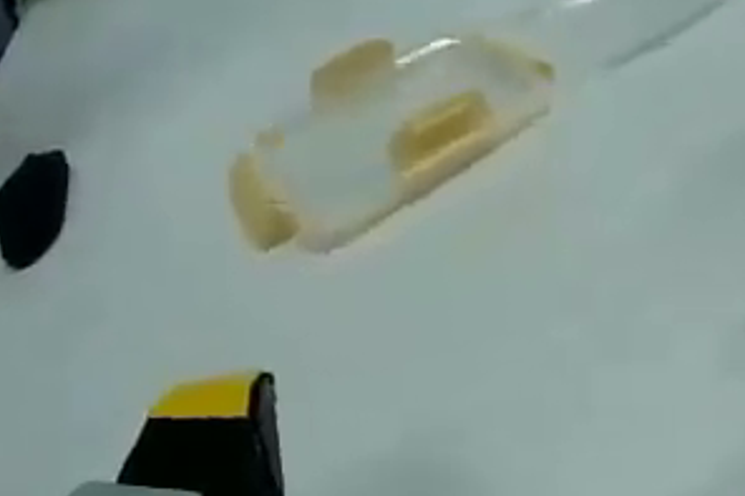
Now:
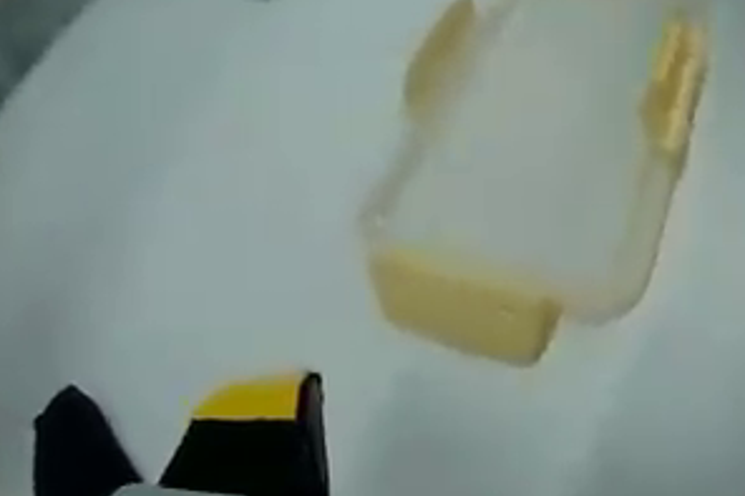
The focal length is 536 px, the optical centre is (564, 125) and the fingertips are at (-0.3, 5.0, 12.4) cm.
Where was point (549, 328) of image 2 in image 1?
[283, 237]
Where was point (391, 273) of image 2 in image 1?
[241, 171]
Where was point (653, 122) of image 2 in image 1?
[400, 158]
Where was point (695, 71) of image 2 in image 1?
[472, 146]
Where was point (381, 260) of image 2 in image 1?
[241, 166]
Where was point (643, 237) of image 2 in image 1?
[364, 221]
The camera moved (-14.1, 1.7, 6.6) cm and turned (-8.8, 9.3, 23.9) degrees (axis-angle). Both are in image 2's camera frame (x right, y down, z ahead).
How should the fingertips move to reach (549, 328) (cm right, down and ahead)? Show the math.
Match in image 1: (283, 237)
Lens distortion: too large to triangulate
Estimated depth ≈ 15.3 cm
Right of the camera ≈ -0.4 cm
Down from the camera ≈ 6.1 cm
Offset = (right, down, depth) − fingertips = (-0.4, 6.1, 15.3) − (-0.3, 5.0, 12.4) = (-0.1, 1.1, 2.9) cm
If I closed now, would that point be between the fingertips? no
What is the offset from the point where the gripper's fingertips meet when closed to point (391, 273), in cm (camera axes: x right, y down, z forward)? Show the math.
Match in image 1: (241, 171)
Lens distortion: too large to triangulate
Estimated depth ≈ 16.6 cm
Right of the camera ≈ -5.7 cm
Down from the camera ≈ 4.9 cm
Offset = (right, down, depth) − fingertips = (-5.7, 4.9, 16.6) − (-0.3, 5.0, 12.4) = (-5.4, -0.1, 4.2) cm
If I closed now, would that point be between the fingertips? no
